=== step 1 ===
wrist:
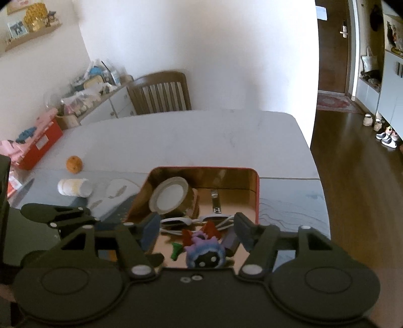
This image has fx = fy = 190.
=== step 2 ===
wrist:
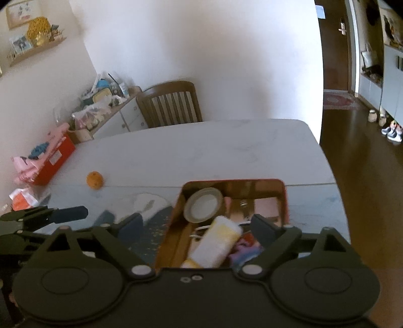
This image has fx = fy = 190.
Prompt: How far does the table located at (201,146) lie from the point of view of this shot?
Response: 52.9 cm

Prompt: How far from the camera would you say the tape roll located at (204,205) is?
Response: 32.5 cm

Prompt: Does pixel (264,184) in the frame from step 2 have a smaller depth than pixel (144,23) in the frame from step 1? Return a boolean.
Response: True

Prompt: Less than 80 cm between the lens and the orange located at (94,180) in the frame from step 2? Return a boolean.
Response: True

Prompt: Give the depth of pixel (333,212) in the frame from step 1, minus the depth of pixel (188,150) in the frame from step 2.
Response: 43.4 cm

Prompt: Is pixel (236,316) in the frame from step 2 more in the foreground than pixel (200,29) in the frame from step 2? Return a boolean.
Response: True

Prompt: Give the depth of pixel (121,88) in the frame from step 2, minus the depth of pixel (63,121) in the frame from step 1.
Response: 32.1 cm

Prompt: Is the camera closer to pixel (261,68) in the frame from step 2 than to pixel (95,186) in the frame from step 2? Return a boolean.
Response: False

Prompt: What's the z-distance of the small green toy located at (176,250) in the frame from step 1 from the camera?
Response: 26.1 cm

